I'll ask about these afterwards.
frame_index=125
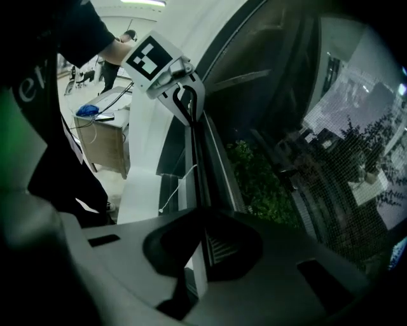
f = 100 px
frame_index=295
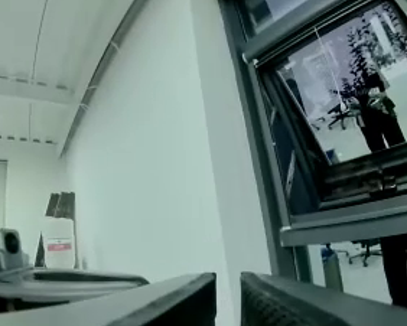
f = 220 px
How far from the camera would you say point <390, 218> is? 50.0cm.
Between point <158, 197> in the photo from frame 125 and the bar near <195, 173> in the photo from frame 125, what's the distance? 73.7cm.
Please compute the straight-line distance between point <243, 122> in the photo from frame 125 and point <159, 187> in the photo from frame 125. 78.5cm.
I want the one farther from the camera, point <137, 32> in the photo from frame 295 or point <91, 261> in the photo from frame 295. Point <91, 261> in the photo from frame 295.
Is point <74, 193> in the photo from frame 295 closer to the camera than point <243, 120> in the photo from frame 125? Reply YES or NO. NO.
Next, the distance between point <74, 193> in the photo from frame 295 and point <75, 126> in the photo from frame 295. 104.8cm.
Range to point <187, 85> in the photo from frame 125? 16.0cm.
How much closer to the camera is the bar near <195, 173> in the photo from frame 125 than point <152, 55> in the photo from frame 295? 103.1cm.
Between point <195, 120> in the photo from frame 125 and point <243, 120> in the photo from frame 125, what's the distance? 34.5cm.
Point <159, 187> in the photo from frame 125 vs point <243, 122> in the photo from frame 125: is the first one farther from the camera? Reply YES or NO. YES.
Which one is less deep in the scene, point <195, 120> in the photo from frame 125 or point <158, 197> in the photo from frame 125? Point <195, 120> in the photo from frame 125.
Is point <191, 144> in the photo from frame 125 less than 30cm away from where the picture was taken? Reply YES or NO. YES.
